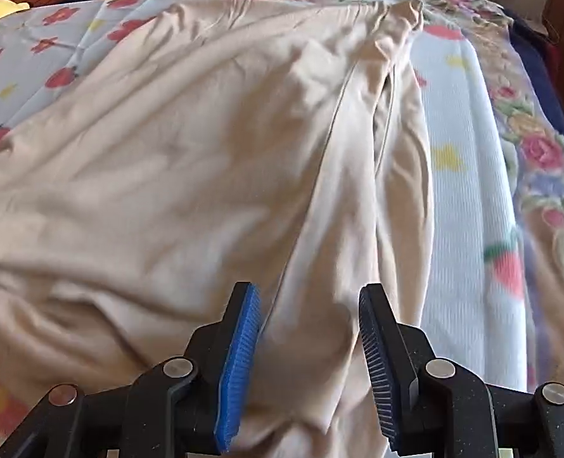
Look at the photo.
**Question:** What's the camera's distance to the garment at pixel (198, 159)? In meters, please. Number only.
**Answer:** 0.173

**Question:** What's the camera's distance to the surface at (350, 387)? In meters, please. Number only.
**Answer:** 0.111

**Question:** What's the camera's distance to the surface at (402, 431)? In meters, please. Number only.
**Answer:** 0.066

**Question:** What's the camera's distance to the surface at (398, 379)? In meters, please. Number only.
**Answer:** 0.077

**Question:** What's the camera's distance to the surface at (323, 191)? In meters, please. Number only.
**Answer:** 0.150

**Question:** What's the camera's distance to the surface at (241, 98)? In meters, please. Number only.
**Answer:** 0.196

